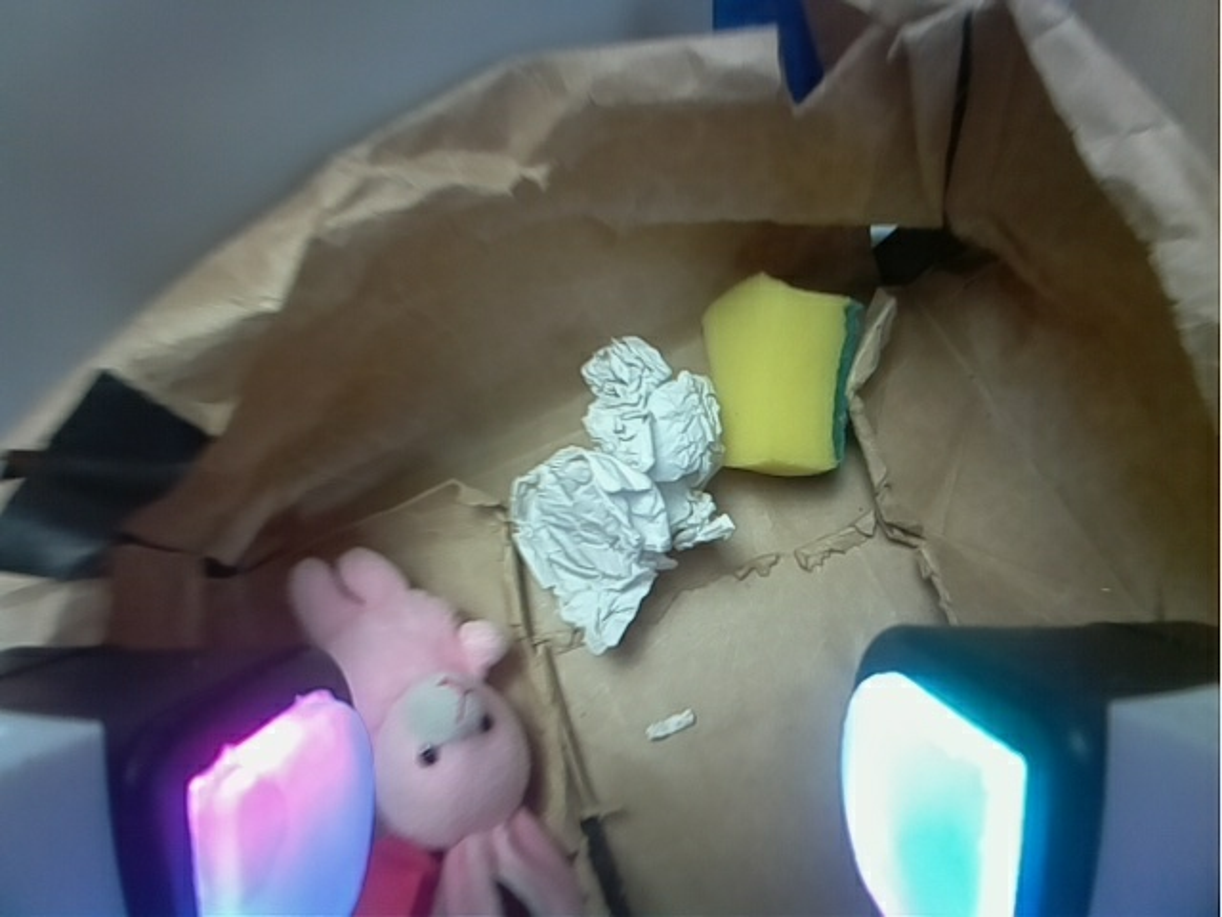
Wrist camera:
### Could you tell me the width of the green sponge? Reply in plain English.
The green sponge has a width of 36 mm.

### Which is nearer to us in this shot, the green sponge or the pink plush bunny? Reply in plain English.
Comparing the green sponge with the pink plush bunny, the nearer to the camera is the pink plush bunny.

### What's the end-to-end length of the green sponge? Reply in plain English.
Lengthwise, the green sponge comes in at around 51 mm.

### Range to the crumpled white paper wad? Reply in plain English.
The distance from the camera to the crumpled white paper wad comes out to 141 mm.

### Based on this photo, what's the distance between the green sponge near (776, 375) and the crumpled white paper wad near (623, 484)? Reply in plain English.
Going straight from the green sponge to the crumpled white paper wad covers 58 mm.

